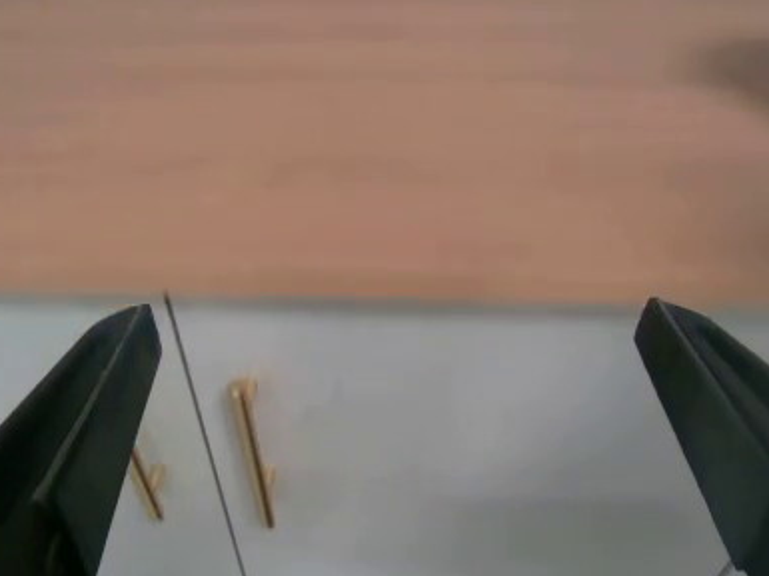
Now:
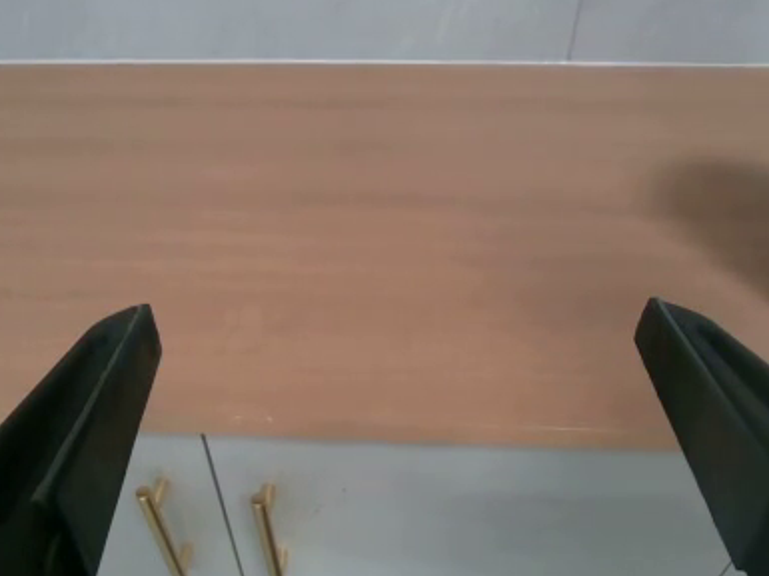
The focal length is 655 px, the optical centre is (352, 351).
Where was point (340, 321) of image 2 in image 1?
[336, 176]
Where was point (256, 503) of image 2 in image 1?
[236, 393]
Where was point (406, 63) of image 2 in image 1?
out of view
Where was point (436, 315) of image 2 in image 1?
[450, 170]
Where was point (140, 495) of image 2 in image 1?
hidden
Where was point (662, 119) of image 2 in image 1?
[697, 9]
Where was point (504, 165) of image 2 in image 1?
[523, 45]
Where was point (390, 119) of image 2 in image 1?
[394, 9]
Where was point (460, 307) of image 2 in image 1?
[479, 164]
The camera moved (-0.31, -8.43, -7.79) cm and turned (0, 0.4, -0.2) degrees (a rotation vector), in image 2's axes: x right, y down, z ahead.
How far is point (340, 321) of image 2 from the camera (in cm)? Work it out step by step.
In image 1: (336, 176)
Lens distortion: small
With the camera's turn undone = (336, 176) rotated by (0, -0.4, 0.2) degrees = (332, 176)
Parallax in y = 176 - 321 = -145 px
Pixels from centre = 176 - 351 = -175 px
Depth = (focal length × move down - pixels from centre × move ahead) / parallax = (655 × (-8.43) - (-175) × (-7.79)) / (-145) = (-5521.65 - 1363.25) / (-145) = -6884.9 / (-145) = 47.5 cm
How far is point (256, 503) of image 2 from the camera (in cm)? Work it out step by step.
In image 1: (236, 393)
Lens distortion: small
With the camera's turn undone = (236, 393) rotated by (0, -0.4, 0.2) degrees = (231, 393)
Parallax in y = 393 - 503 = -110 px
Pixels from centre = 393 - 351 = 42 px
Depth = (focal length × move down - pixels from centre × move ahead) / parallax = (655 × (-8.43) - 42 × (-7.79)) / (-110) = (-5521.65 - (-327.18)) / (-110) = -5194.47 / (-110) = 47.2 cm
